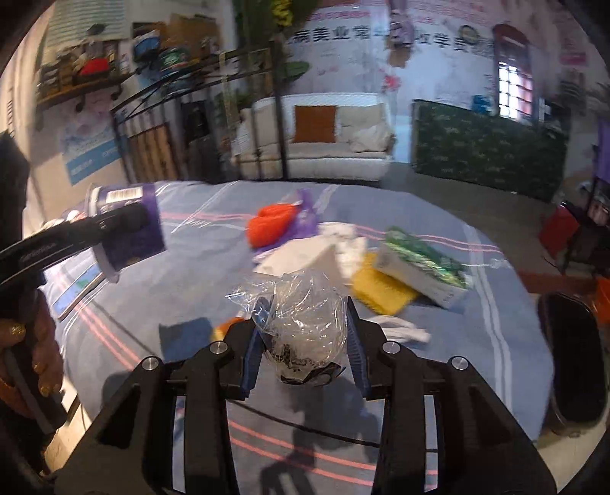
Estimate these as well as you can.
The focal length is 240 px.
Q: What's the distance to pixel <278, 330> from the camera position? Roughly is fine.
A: 10 cm
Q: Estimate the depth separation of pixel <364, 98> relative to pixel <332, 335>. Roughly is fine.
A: 148 cm
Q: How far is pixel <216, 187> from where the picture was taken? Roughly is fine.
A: 68 cm
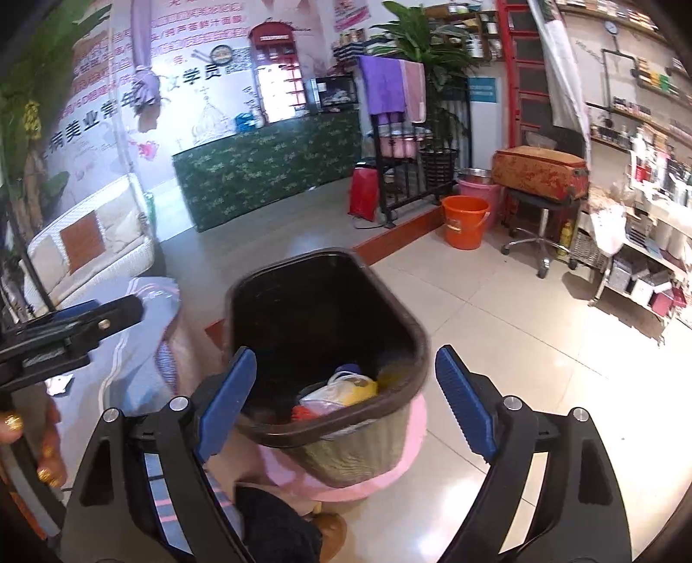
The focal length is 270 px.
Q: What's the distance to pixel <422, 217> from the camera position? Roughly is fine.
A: 164 cm
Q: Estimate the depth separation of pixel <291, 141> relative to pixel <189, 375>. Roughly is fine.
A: 199 cm
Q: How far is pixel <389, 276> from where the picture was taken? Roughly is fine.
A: 138 cm
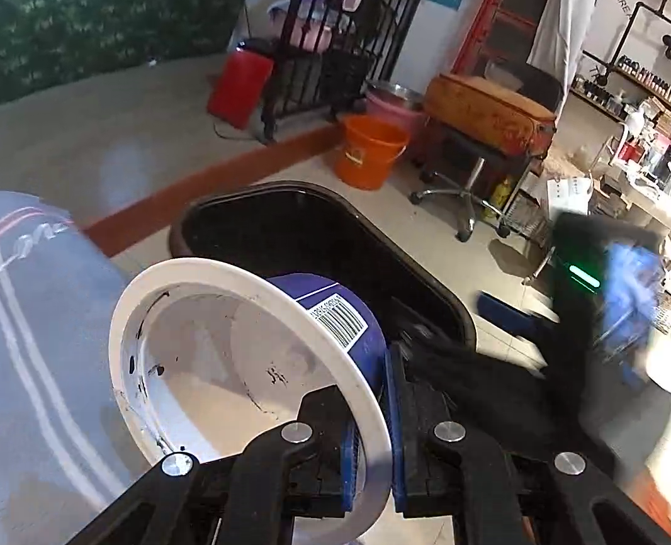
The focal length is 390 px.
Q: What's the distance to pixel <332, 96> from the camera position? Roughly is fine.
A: 184 cm
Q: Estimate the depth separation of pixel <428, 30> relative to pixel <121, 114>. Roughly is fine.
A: 39 cm
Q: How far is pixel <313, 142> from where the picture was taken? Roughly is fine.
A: 177 cm
